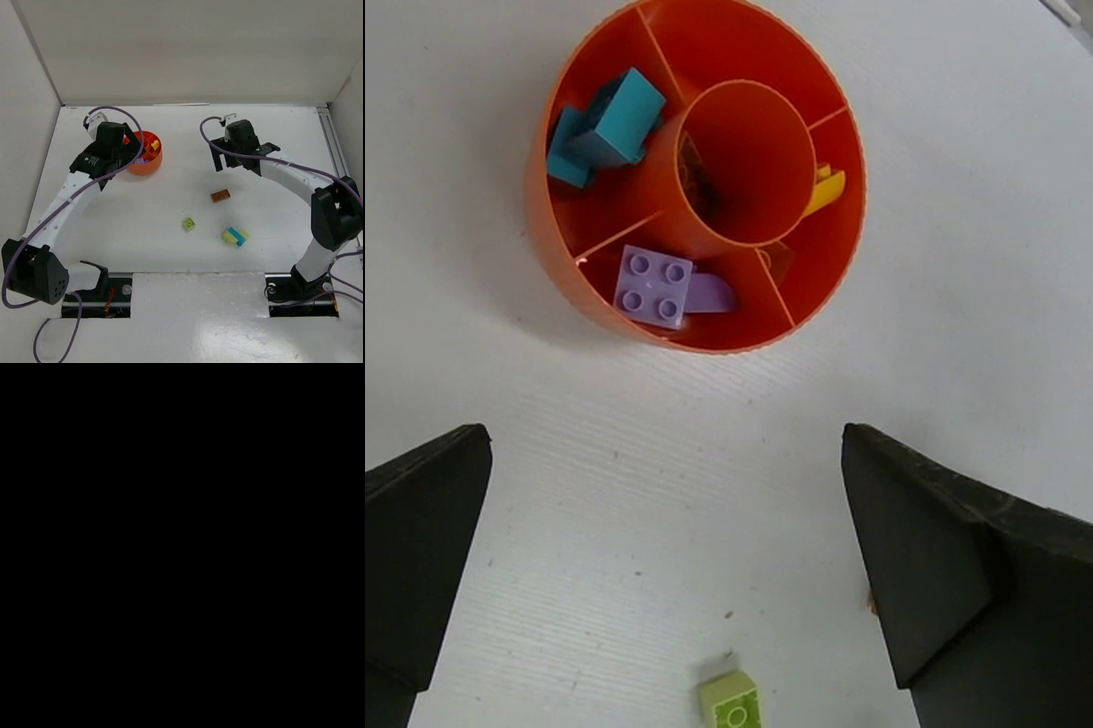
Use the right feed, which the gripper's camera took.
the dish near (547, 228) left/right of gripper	left
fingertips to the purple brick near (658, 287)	12.3 cm
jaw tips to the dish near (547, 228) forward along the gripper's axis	11.5 cm
